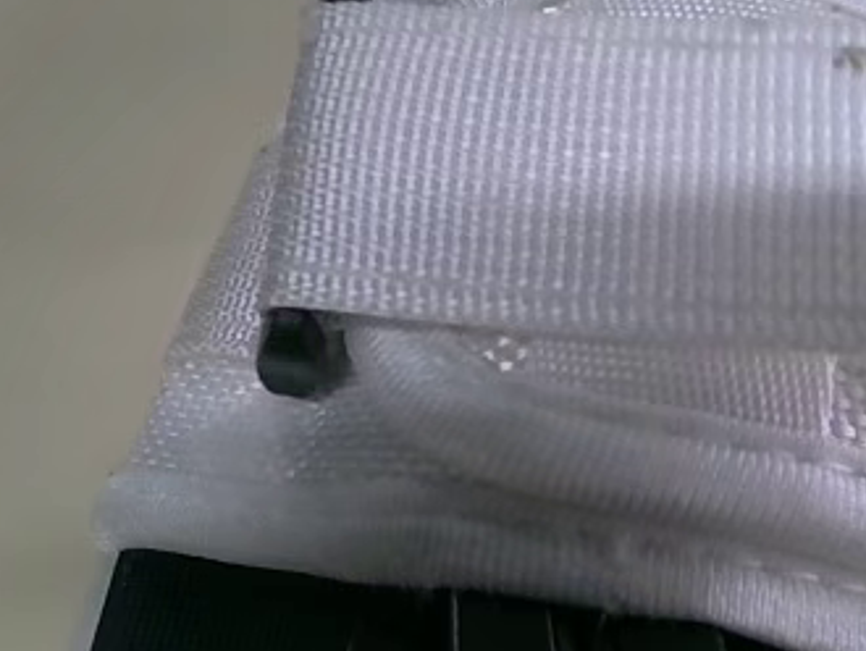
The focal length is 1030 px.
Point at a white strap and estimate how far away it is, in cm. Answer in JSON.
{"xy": [791, 185], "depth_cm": 6.2}
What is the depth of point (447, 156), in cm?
6.3
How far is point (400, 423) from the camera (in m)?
0.071
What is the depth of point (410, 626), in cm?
7.2
